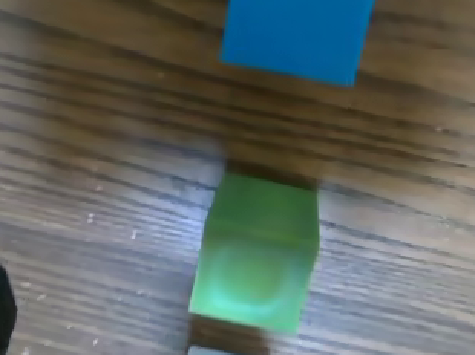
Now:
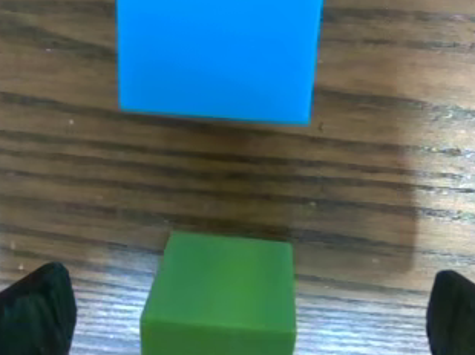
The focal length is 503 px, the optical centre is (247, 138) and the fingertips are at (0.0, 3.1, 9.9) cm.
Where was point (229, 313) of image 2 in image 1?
[271, 231]
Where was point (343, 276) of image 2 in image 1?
[354, 225]
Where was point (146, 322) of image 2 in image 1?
[210, 228]
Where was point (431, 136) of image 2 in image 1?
[437, 119]
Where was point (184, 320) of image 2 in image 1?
[238, 230]
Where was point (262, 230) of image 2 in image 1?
[296, 179]
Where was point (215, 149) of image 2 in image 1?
[266, 108]
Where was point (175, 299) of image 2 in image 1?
[231, 214]
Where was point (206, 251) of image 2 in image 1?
[253, 189]
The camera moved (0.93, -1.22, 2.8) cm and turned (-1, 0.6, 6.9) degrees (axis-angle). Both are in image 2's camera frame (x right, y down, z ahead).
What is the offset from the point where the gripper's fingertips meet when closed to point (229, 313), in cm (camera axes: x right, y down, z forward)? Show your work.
Same point in image 1: (271, 231)
Lens distortion: small
Corrected for the turn = (271, 231) rotated by (1, -0.6, -6.9) degrees = (276, 219)
Parallax in y = 219 - 313 = -94 px
Pixels from centre = 219 - 138 = 81 px
Depth = (focal length × move down - pixels from centre × move ahead) / parallax = (503 × (-1.22) - 81 × 2.8) / (-94) = (-613.66 - 226.8) / (-94) = -840.46 / (-94) = 8.9 cm
Right of the camera = (x - centre x) × depth / focal length = (229 - 247) × 8.9 / 503 = -0.3 cm
Down from the camera = (y - centre y) × depth / focal length = (313 - 138) × 8.9 / 503 = 3.1 cm
From the fingertips = (right, down, depth) - fingertips = (-0.3, 3.1, 8.9) - (0.0, 3.1, 9.9) = (-0.3, 0.0, -1.0) cm
Would the fingertips close on that exact spot? yes
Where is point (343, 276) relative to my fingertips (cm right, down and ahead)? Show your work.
Same point in image 1: (354, 225)
Lens distortion: small
Corrected for the turn = (354, 225) rotated by (1, -0.6, -6.9) degrees = (357, 203)
Parallax in y = 203 - 276 = -73 px
Pixels from centre = 203 - 138 = 65 px
Depth = (focal length × move down - pixels from centre × move ahead) / parallax = (503 × (-1.22) - 65 × 2.8) / (-73) = (-613.66 - 182) / (-73) = -795.66 / (-73) = 10.9 cm
Right of the camera = (x - centre x) × depth / focal length = (343 - 247) × 10.9 / 503 = 2.1 cm
Down from the camera = (y - centre y) × depth / focal length = (276 - 138) × 10.9 / 503 = 3.0 cm
From the fingertips = (right, down, depth) - fingertips = (2.1, 3.0, 10.9) - (0.0, 3.1, 9.9) = (2.1, -0.1, 1.0) cm
Would the fingertips close on that exact spot? maybe
